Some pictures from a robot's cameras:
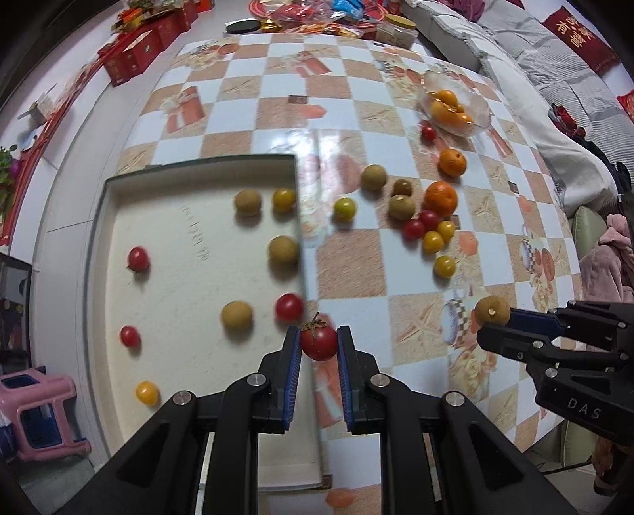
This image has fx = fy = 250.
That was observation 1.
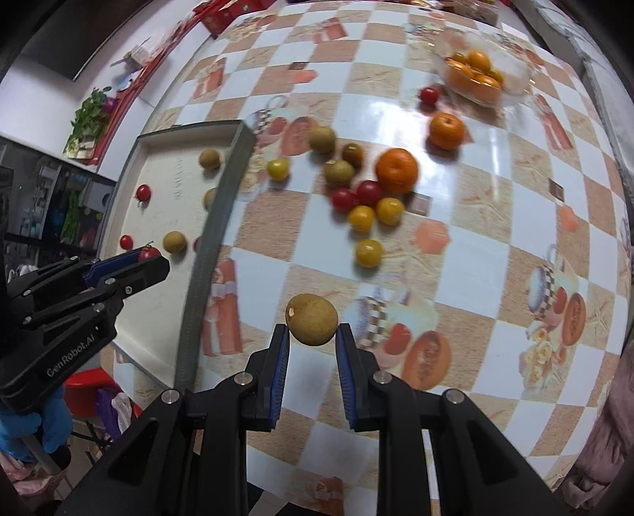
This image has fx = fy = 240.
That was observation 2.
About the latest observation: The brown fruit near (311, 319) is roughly 1.0 in across.
